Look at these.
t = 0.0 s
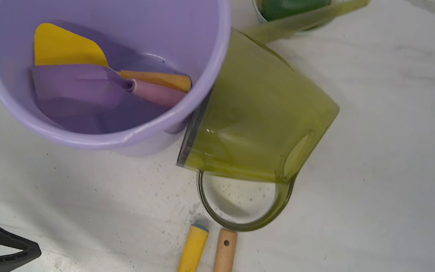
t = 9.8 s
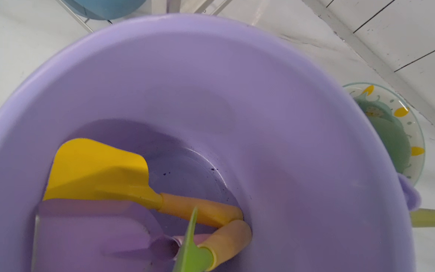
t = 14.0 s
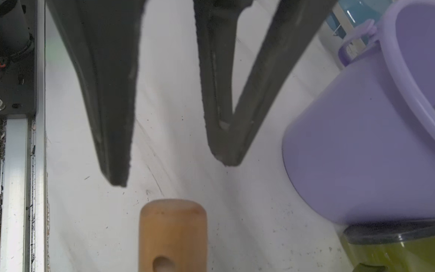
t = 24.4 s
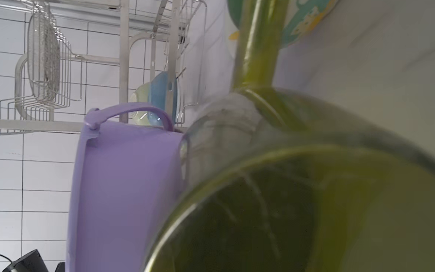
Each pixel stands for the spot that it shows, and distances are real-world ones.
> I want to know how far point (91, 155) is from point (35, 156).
63.9 centimeters.
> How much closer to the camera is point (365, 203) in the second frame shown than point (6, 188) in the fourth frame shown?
47.9 centimeters.
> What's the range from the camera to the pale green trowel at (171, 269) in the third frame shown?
7.0 centimeters.
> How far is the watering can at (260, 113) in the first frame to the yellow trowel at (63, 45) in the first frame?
22.9 centimeters.
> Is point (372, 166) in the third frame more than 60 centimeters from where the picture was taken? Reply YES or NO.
NO.
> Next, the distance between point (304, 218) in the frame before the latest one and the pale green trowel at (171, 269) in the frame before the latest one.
31.3 centimeters.
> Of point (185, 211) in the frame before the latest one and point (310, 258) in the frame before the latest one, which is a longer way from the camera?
Point (310, 258) in the frame before the latest one.
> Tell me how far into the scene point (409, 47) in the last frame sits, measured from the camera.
15.1 centimeters.
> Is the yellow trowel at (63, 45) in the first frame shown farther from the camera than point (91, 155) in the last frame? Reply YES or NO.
YES.
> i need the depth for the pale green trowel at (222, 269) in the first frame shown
30.7 centimeters.
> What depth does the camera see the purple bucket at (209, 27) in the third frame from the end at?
11.4 centimeters.
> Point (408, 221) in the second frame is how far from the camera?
13.0 centimeters.
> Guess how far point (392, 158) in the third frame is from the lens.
24.1 centimeters.
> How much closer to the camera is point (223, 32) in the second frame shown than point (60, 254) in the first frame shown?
18.4 centimeters.
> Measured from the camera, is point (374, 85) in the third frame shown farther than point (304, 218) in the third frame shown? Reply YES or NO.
NO.
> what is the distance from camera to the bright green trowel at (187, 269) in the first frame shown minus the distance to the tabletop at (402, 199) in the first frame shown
-8.7 centimeters.
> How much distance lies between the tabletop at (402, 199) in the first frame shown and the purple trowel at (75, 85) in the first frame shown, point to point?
43.4 centimeters.
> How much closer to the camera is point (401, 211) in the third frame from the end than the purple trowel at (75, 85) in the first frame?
10.0 centimeters.
